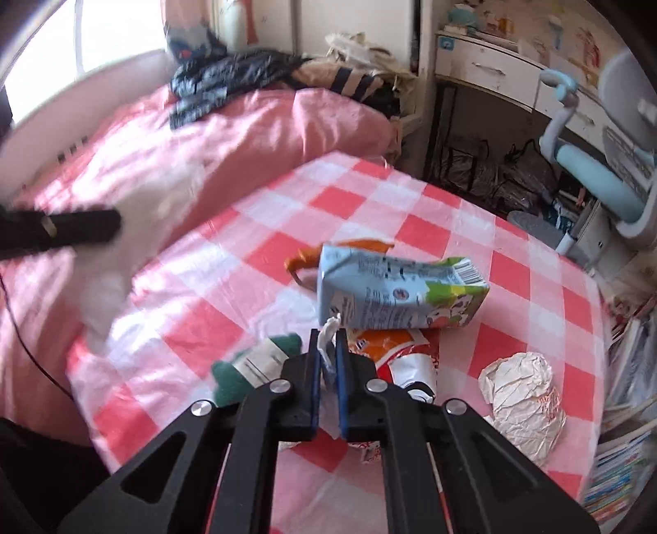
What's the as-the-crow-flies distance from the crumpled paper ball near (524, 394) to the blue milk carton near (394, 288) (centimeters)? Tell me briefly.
Best guess: 12.4 centimetres.
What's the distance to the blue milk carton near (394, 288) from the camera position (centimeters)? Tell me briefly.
It's 16.0 centimetres away.
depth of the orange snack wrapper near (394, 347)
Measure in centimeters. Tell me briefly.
15.9 centimetres from the camera.
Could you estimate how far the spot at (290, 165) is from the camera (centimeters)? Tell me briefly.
The camera is 36.2 centimetres from the spot at (290, 165).
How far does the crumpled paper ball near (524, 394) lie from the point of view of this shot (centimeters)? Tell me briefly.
Estimated at 12.0 centimetres.
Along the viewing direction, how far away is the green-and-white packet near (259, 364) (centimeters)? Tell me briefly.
Roughly 14.7 centimetres.
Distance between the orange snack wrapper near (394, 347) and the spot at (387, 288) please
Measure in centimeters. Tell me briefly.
I'd say 4.0 centimetres.
